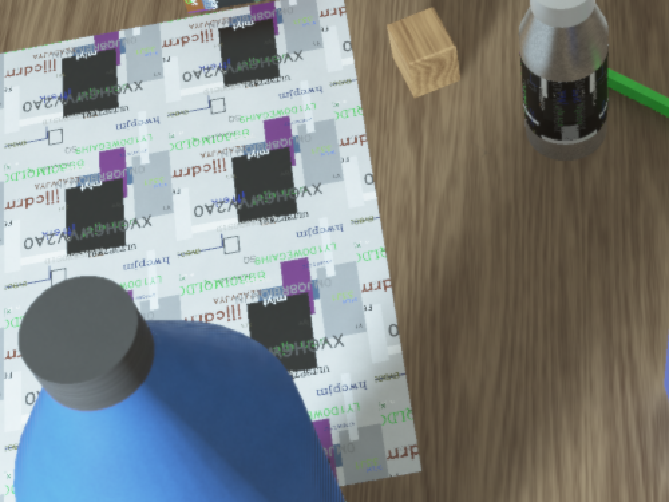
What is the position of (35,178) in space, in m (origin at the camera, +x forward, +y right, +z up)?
(0.774, -0.160, 0.039)

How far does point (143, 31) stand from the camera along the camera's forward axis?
81.6 cm

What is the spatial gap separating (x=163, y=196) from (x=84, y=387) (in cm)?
41.2

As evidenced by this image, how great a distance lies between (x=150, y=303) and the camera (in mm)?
723

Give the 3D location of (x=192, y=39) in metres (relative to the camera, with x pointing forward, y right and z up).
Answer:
(0.808, -0.080, 0.119)

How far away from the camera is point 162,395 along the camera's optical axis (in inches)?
14.60

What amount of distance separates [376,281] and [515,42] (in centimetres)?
16.3

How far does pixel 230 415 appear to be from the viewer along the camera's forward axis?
1.277ft

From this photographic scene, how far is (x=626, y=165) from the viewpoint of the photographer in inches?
28.36

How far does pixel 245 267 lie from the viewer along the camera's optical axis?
72.5cm

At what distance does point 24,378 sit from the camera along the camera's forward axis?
0.712 meters

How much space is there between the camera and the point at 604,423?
25.63 inches

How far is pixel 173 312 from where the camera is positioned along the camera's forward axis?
0.718 metres

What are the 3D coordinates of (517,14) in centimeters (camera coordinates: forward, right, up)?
(78.2, 10.1, 13.1)
